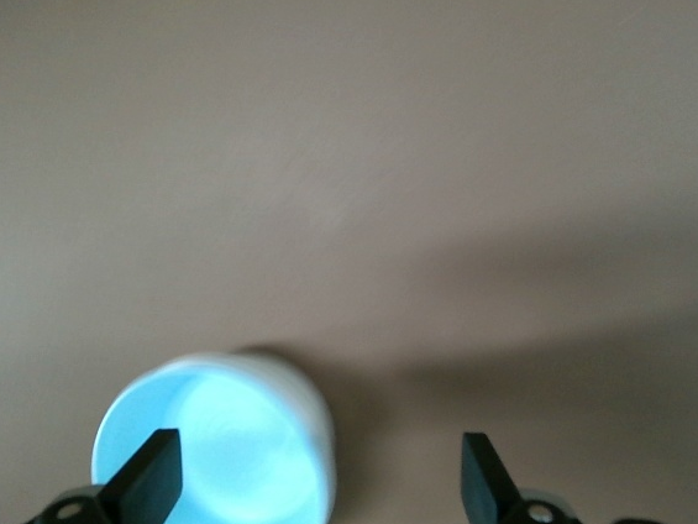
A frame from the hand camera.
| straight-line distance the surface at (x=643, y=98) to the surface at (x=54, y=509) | 0.272 m |
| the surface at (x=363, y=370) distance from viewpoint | 0.265 m |
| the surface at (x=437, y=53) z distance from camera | 0.242 m |
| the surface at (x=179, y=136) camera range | 0.275 m |
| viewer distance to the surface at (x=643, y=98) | 0.224 m |
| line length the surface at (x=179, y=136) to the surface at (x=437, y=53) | 0.149 m |
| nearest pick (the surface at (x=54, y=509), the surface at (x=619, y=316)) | The surface at (x=54, y=509) |
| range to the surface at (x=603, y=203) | 0.232 m |
